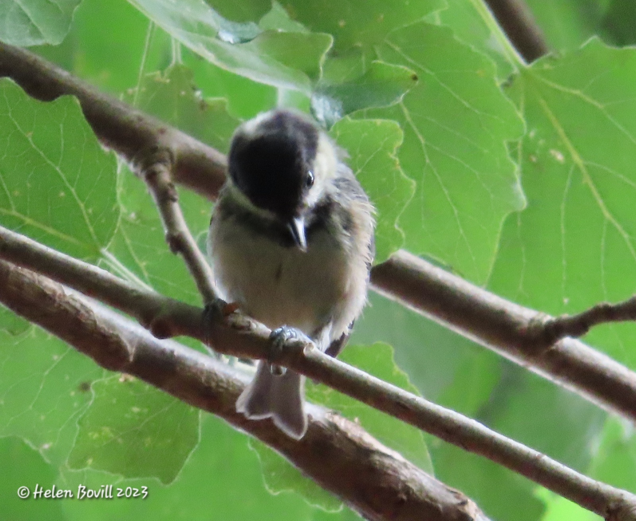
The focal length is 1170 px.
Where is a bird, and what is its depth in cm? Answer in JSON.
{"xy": [291, 249], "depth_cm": 35.1}
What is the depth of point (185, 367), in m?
0.314
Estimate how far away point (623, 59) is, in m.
0.354
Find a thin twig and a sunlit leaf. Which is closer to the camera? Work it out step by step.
Thin twig: pixel (173, 217), depth ≈ 30.3 cm
Sunlit leaf: pixel (453, 149), depth ≈ 34.4 cm
Comparison: 30.3 < 34.4
Closer to the camera: thin twig
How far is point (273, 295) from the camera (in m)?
0.363
